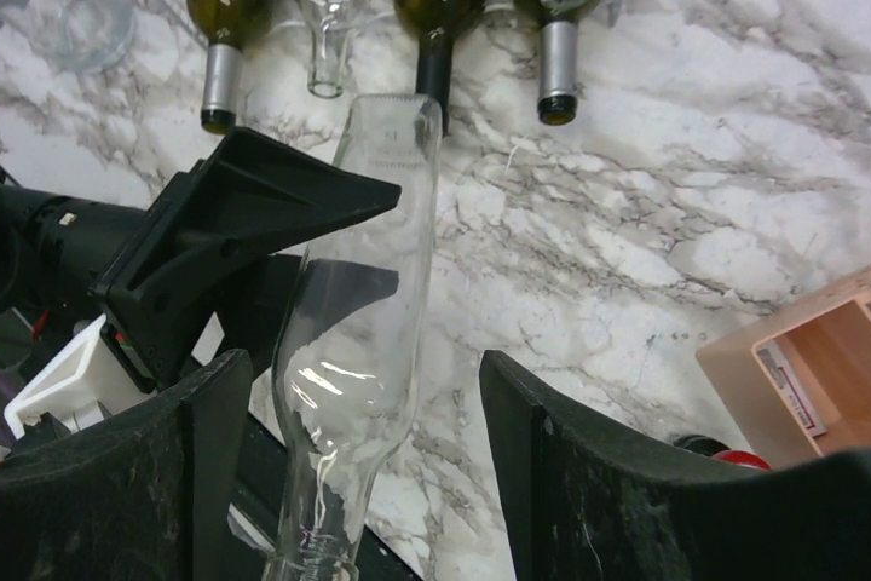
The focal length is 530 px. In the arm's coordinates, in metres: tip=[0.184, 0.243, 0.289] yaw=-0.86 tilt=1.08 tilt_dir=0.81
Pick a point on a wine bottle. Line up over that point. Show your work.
Wine bottle: pixel (552, 114)
Going straight down, the gripper lands at: (448, 386)
Gap right in the image ≈ 0.086 m
Gap up in the image ≈ 0.192 m
Image right, in the arm's axes = (cos(yaw), sin(yaw)) = (cos(-0.86), sin(-0.86)) = (0.652, -0.758)
Image up, in the arm's axes = (-sin(yaw), cos(yaw)) = (0.758, 0.652)
Move = gap right × image right + gap up × image up = 0.086 × (0.652, -0.758) + 0.192 × (0.758, 0.652) = (0.202, 0.060) m
New position = tip + move = (0.184, 0.243) + (0.202, 0.060) = (0.386, 0.303) m
Distance to move = √(0.202² + 0.060²) = 0.211 m
Lined up before the move (within 0.02 m)? 0.211 ≥ 0.02, so no
